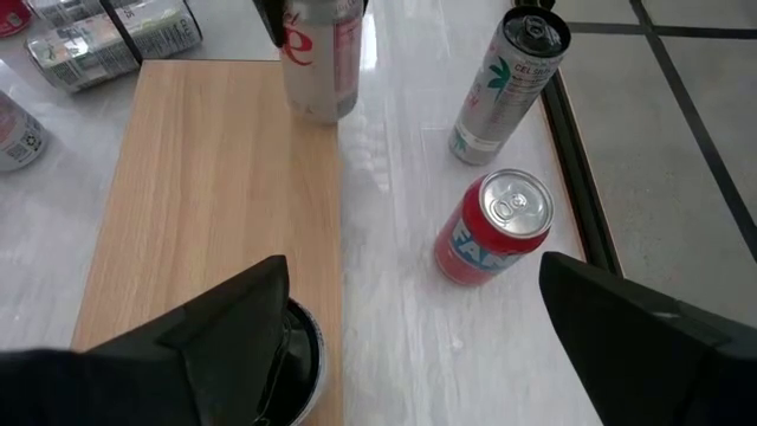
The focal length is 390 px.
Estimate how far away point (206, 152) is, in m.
0.35
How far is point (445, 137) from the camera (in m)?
0.44
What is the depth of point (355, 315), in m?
0.35
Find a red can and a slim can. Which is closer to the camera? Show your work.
Red can: pixel (495, 230), depth ~ 26.2 cm
Slim can: pixel (529, 43), depth ~ 29.0 cm
Compare the depths: 26.2 < 29.0
Closer: red can
